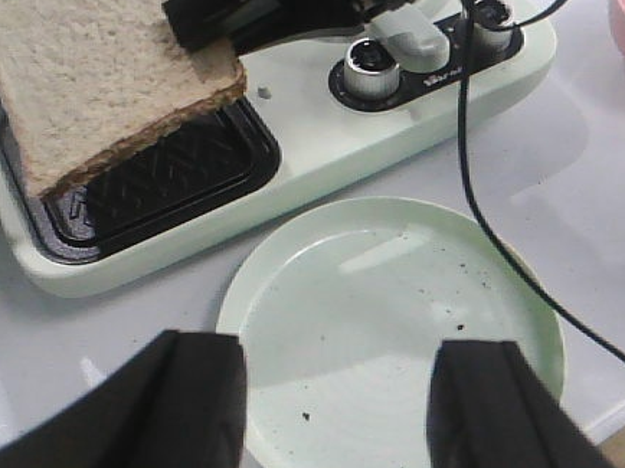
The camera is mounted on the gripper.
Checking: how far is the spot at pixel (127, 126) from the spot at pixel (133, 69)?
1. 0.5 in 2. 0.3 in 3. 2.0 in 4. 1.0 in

4

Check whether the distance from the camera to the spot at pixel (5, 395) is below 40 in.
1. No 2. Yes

2

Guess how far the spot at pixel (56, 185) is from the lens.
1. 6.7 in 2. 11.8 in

2

